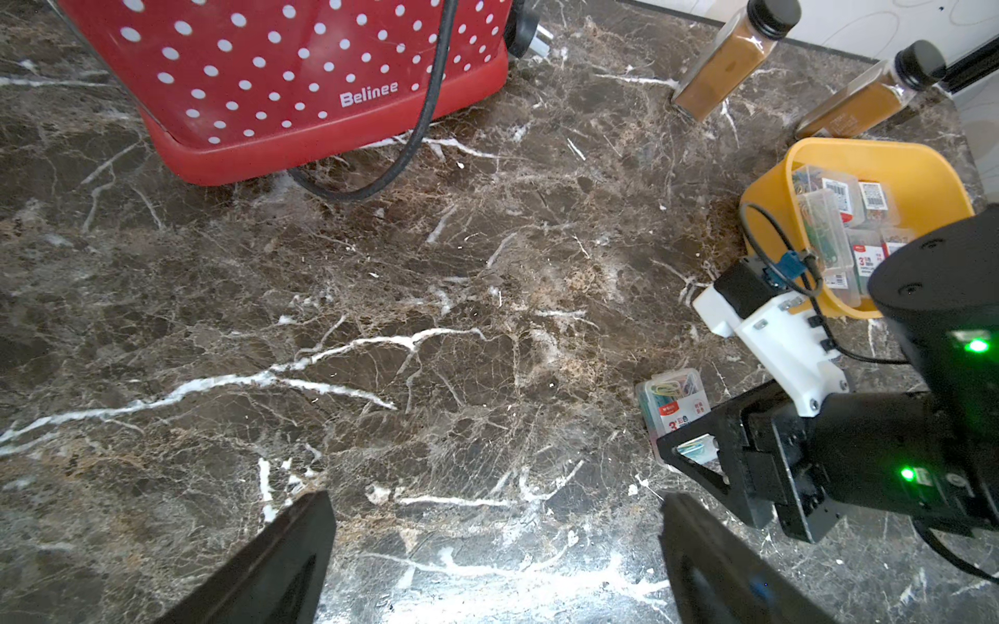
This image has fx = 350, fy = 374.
In the photo, does the red dotted toaster at (265, 85) appear to the left of the hand?

Yes.

how much further forward from the fingertips to the red dotted toaster at (265, 85)
(Unit: centimetres)

17.9cm.

